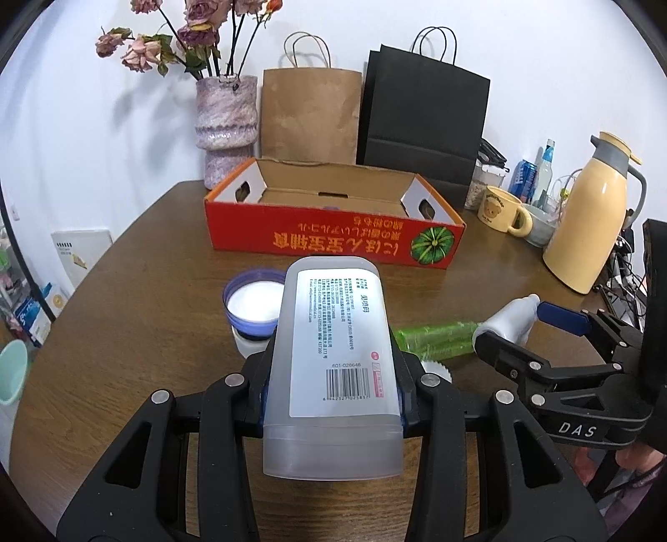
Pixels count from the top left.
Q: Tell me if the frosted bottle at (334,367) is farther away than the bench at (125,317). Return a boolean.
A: false
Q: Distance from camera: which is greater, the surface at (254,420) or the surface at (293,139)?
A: the surface at (293,139)
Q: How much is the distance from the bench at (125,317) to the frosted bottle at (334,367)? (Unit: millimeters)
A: 257 mm
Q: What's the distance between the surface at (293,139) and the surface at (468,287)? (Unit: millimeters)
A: 417 mm
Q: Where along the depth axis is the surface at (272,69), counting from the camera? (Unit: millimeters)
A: 399 mm
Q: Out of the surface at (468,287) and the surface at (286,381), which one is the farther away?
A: the surface at (468,287)
